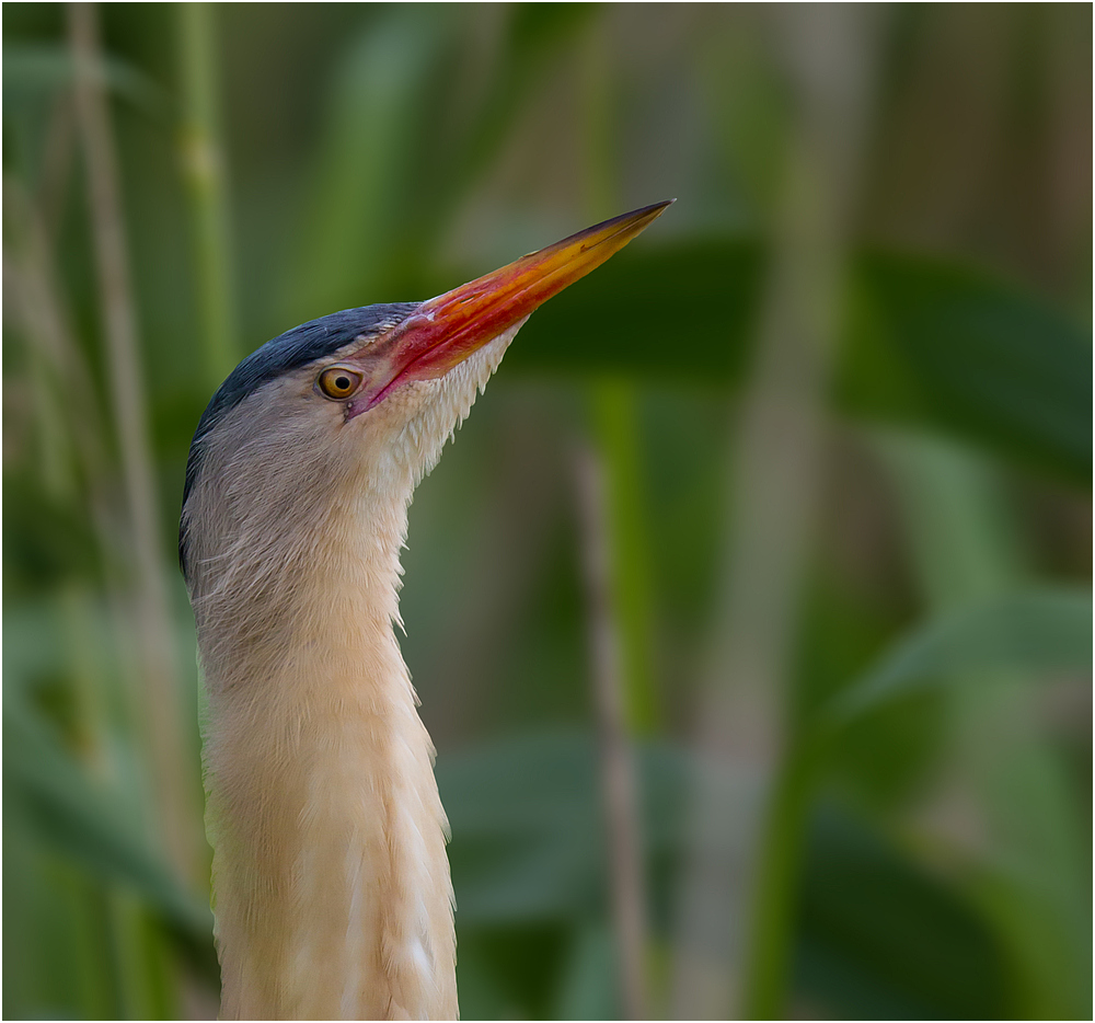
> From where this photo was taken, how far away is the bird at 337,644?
32.0 cm
